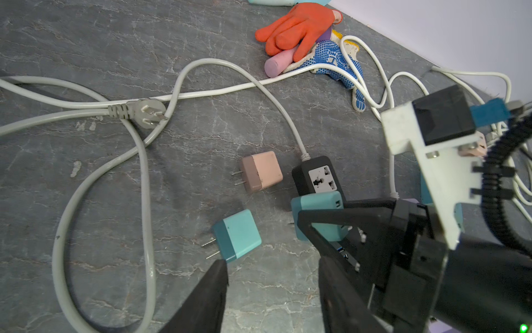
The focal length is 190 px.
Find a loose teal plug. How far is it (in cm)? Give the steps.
Location: (236, 235)
Edges: (222, 220), (238, 257)
Size in the image = √((238 − 222)² + (257 − 220)²) = 40 px
Physical size ≈ 4.1 cm
Distance = focal length × physical size / size in the image = 190 × 4.1 / 40 = 19.5 cm
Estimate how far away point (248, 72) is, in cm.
30.9
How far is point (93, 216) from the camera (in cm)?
19.4
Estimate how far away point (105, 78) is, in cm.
23.8
